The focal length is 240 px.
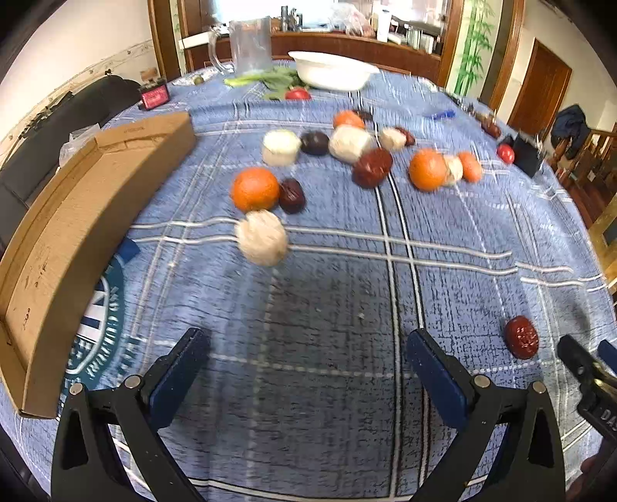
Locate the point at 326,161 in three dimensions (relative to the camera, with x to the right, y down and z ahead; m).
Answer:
(0.016, -0.086, 0.195)

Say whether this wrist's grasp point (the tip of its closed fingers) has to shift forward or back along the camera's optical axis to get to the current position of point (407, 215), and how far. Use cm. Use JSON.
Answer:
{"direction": "forward", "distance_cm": 3.3}

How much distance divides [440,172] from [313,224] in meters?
0.113

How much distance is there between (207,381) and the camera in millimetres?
99

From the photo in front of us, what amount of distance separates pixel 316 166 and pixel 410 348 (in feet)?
0.512

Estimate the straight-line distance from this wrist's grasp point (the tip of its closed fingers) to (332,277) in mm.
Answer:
29

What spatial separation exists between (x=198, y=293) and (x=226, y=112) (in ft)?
0.822

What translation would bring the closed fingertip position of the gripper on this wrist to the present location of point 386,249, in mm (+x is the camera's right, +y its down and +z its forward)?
(51, -42, 16)

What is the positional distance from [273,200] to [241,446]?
142 mm

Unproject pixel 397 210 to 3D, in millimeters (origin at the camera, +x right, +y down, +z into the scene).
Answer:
(67, -37, 166)

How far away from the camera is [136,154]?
0.216m

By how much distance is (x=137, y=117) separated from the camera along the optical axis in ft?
0.964

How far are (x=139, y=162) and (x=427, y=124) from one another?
1.078 feet

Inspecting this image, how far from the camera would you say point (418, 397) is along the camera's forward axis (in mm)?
96

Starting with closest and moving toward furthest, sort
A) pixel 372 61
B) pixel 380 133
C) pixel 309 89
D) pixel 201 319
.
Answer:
1. pixel 201 319
2. pixel 380 133
3. pixel 309 89
4. pixel 372 61

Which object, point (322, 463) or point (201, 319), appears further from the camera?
point (201, 319)

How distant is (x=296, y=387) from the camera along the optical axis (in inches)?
3.98

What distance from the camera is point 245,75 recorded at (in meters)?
0.343

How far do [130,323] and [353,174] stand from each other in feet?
0.621

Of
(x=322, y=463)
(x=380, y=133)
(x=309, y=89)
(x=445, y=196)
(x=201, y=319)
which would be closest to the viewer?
(x=322, y=463)

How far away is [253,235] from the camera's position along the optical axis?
0.127 meters

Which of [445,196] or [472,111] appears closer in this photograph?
[445,196]

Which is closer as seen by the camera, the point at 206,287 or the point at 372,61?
the point at 206,287

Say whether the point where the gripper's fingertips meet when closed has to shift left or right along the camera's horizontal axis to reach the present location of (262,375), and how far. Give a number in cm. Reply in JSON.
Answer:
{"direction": "left", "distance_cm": 2.1}

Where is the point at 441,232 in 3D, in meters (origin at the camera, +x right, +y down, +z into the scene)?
(0.100, -0.021, 0.156)

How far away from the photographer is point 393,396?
0.097 meters

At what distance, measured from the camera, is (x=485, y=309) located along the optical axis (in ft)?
0.396
